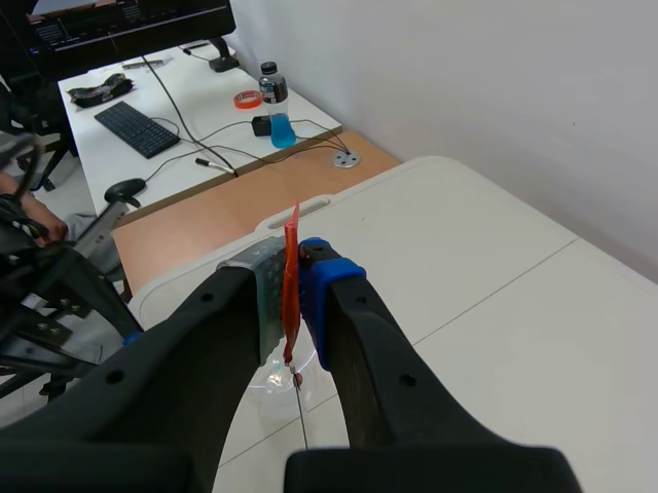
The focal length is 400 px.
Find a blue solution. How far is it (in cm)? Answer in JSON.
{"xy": [284, 138], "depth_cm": 112.6}
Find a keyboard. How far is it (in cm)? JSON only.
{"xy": [134, 127], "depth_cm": 126.8}
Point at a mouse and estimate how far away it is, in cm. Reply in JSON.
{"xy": [126, 189], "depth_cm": 102.4}
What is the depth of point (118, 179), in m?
1.097
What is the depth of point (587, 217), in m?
0.624
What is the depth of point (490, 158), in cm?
75.3
